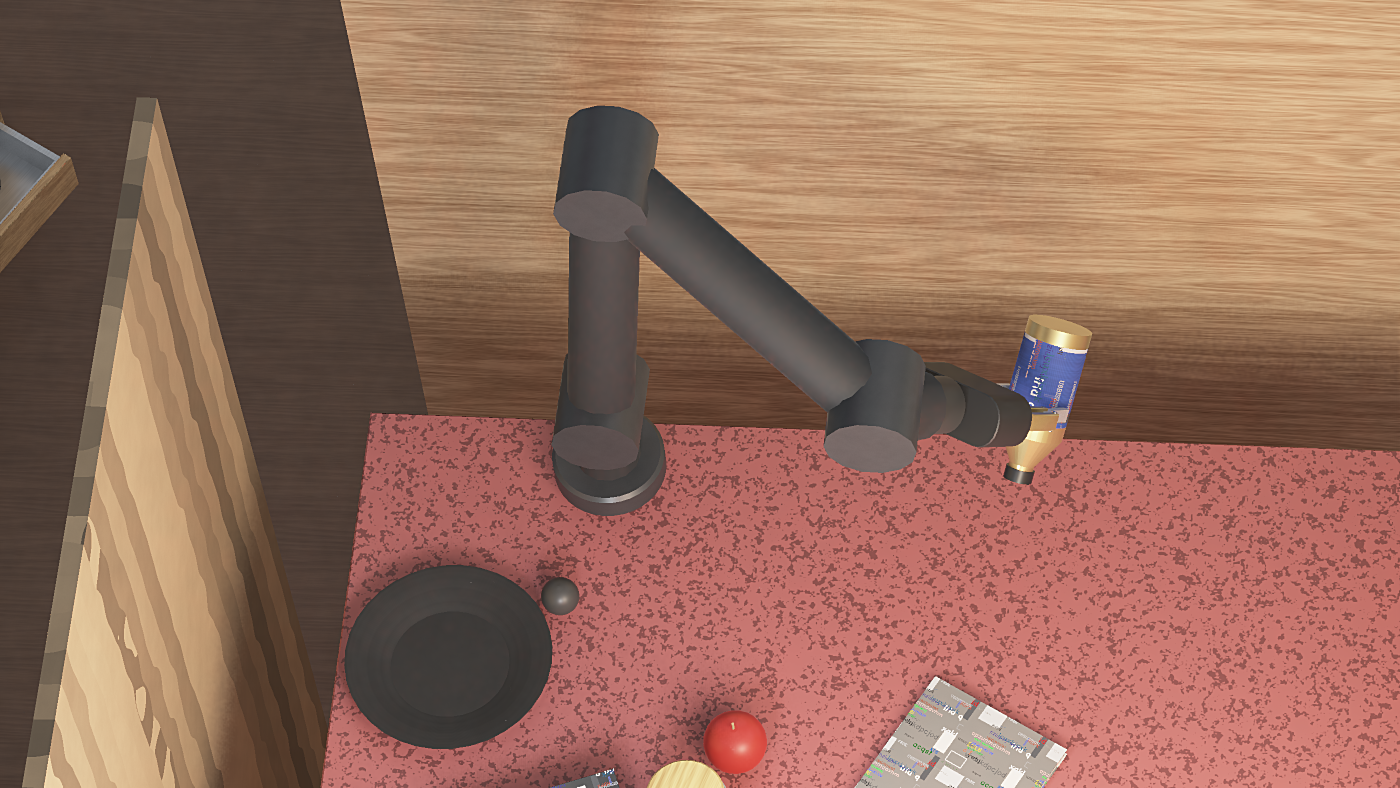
- Estimate how far from the lens the bottle near (1045, 385) is. Give it in metres.
- 5.25 meters
- Estimate how far from the lens the plate near (448, 657) is. Give it in metres.
- 5.39 meters
- Estimate how far from the lens point (689, 255) is. Give it in metres.
- 5.00 meters
- Estimate how far from the lens point (401, 728) is. Give it in metres.
- 5.33 meters
- Estimate how far from the lens the ball near (560, 596) is. Give it in metres.
- 5.38 meters
- Estimate how far from the lens point (944, 701) is. Give it in metres.
- 5.32 meters
